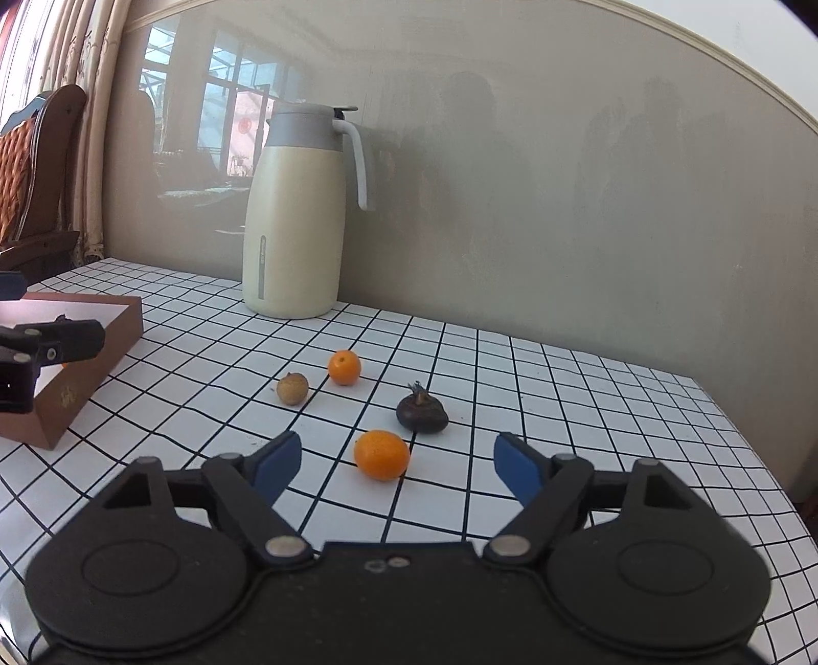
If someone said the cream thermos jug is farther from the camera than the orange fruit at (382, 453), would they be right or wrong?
right
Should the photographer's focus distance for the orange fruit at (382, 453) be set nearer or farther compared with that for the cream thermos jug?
nearer
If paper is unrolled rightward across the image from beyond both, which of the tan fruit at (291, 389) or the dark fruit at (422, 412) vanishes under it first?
the tan fruit
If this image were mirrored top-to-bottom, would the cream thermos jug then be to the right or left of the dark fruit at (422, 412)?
left
